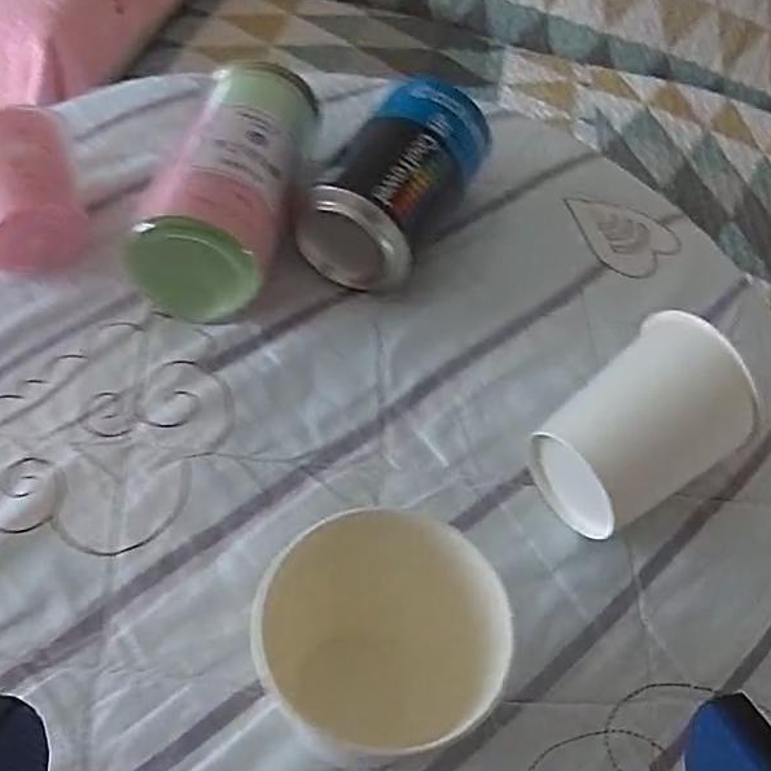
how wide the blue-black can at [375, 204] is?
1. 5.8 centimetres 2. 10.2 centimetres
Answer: 1
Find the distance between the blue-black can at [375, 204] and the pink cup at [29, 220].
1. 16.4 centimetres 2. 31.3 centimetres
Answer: 1
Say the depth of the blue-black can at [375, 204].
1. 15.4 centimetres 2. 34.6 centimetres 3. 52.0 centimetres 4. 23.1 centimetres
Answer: 2
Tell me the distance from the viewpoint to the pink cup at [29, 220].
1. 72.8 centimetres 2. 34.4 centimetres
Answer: 2
